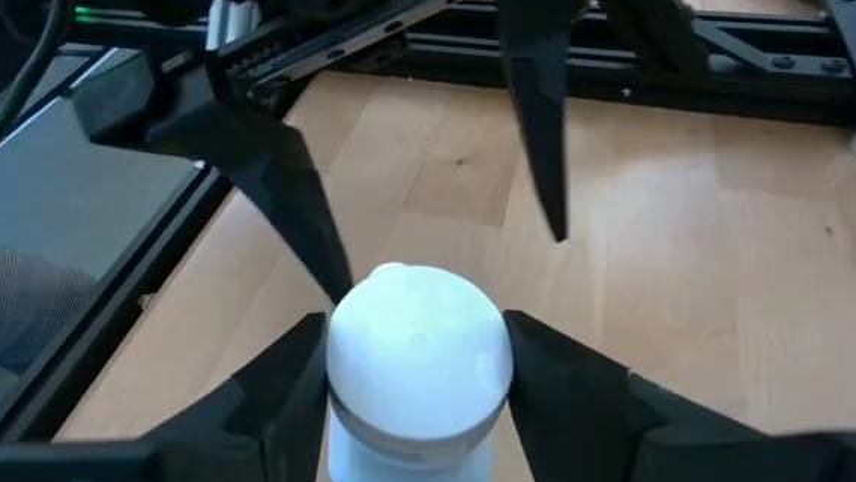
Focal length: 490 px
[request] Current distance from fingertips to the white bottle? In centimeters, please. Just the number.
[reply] 0.9
